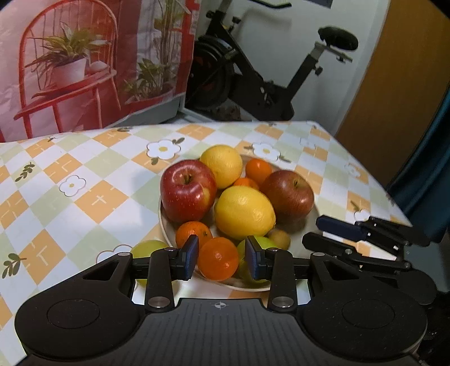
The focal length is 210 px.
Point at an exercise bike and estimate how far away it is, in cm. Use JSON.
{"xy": [213, 82], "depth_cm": 114.8}
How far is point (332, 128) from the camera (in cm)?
119.4
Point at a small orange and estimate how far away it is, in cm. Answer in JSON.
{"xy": [218, 262], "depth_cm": 16.1}
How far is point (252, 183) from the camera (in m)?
0.253
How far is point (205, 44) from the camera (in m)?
1.001
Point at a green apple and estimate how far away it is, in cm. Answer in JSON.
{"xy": [143, 249], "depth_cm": 16.4}
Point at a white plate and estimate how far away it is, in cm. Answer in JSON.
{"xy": [169, 228], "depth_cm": 20.6}
